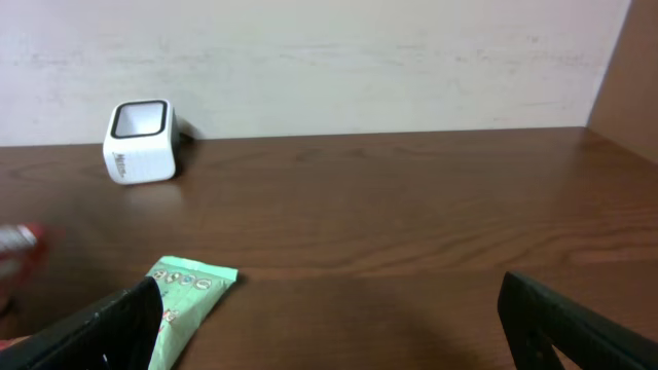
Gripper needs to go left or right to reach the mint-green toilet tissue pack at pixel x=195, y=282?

Confirmed: left.

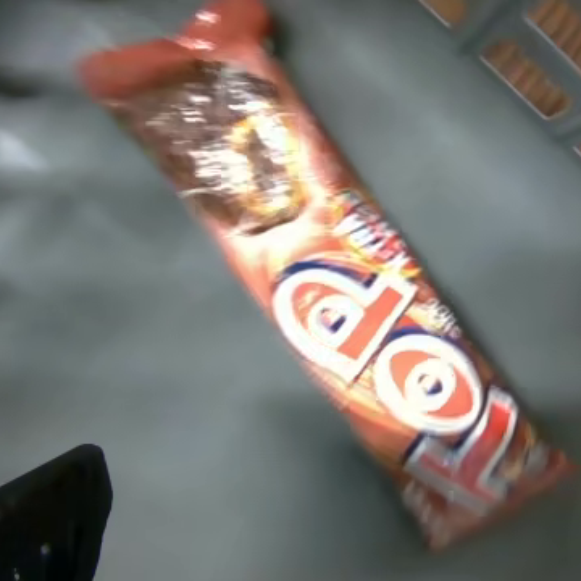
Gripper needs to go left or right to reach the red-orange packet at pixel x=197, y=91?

Confirmed: left.

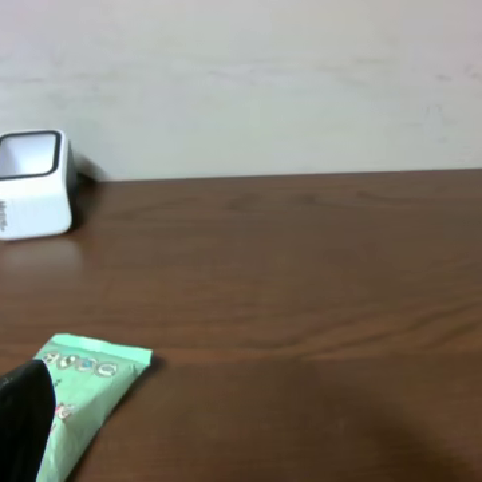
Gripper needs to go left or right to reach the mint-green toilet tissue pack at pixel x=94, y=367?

Confirmed: left.

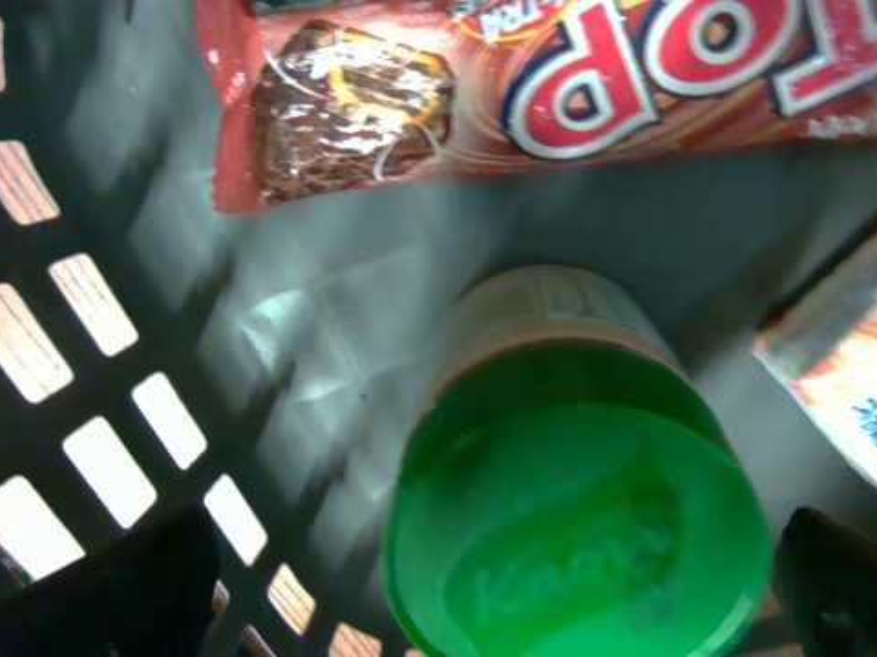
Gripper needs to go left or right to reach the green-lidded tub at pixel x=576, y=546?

Confirmed: right.

